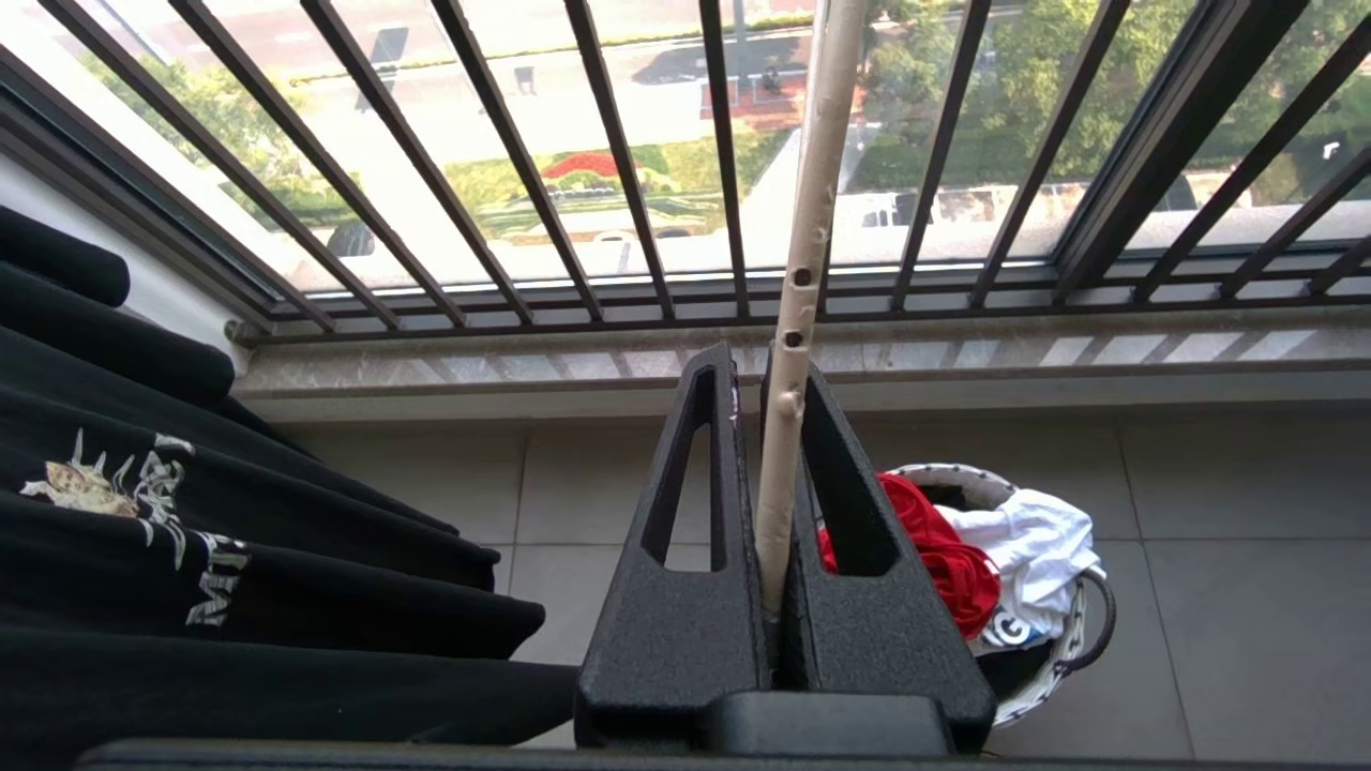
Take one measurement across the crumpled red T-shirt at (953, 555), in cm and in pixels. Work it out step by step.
Real span ≈ 19.8 cm
Edges: (915, 486), (988, 620)
Span in pixels = √((988 − 915)² + (620 − 486)²) = 153 px
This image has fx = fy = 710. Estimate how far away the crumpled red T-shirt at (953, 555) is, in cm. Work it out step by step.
Distance from the camera = focal length × real span ÷ span in pixels = 710 × 19.8 ÷ 153 = 91.9 cm
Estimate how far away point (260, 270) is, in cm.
117.2
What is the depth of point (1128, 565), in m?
1.27
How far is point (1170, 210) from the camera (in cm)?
100.0
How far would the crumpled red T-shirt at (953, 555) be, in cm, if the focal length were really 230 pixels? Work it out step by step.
Distance from the camera = focal length × real span ÷ span in pixels = 230 × 19.8 ÷ 153 = 29.8 cm
